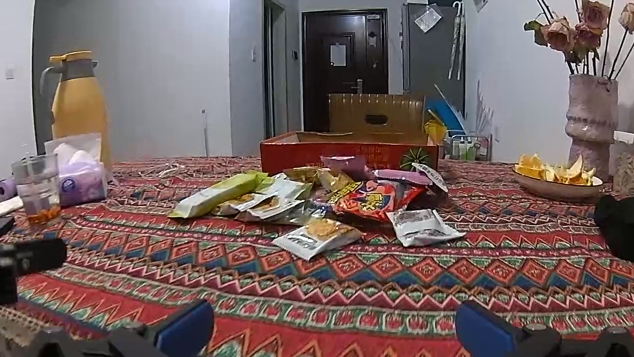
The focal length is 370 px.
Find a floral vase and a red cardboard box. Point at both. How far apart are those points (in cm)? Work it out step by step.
Floral vase: pixel (591, 116), depth ≈ 63.7 cm
Red cardboard box: pixel (294, 148), depth ≈ 65.7 cm
Gap in the image plane ≈ 62.4 cm
Depth gap = 65.7 − 63.7 = 2.0 cm
Straight-line distance = √(gap in the image plane² + depth gap²) = √(62.4² + 2.0²) = 62.4 cm
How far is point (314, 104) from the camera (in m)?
4.962
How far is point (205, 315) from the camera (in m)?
0.115
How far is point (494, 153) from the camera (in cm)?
203.8
